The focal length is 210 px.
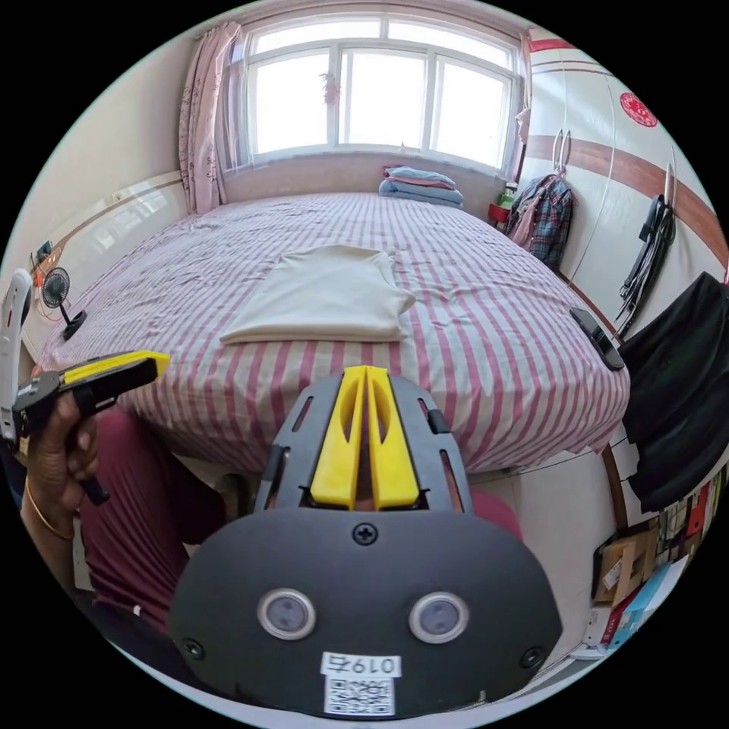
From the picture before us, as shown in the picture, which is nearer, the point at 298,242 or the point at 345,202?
the point at 298,242

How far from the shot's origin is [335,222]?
82.9cm

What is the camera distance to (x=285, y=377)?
0.288 m

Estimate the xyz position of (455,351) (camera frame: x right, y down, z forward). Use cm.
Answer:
(14.3, -2.8, 32.9)

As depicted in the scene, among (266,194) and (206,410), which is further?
(266,194)

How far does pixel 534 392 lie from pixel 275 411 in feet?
1.375

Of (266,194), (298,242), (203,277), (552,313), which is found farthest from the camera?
(266,194)

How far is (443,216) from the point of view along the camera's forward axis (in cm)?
102.4

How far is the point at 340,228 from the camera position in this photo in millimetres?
760

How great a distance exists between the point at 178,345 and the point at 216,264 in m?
0.440

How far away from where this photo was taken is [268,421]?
29.6cm

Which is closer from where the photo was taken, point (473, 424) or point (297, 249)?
point (473, 424)

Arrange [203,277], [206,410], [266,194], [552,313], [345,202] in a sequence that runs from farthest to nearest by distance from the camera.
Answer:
[266,194]
[345,202]
[203,277]
[552,313]
[206,410]

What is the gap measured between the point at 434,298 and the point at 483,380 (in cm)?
21.8

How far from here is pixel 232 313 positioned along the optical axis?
15.11 inches

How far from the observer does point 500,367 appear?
1.033 ft

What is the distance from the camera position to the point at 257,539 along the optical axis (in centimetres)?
4.1

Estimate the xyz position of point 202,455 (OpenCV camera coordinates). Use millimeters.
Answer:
(-384, 199, 384)

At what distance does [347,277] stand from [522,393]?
1.318 feet

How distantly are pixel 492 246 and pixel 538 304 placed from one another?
0.457 meters

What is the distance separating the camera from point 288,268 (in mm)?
471

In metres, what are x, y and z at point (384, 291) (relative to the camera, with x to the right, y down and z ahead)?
(0.031, -0.138, 0.365)

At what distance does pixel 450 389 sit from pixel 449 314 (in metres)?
0.176
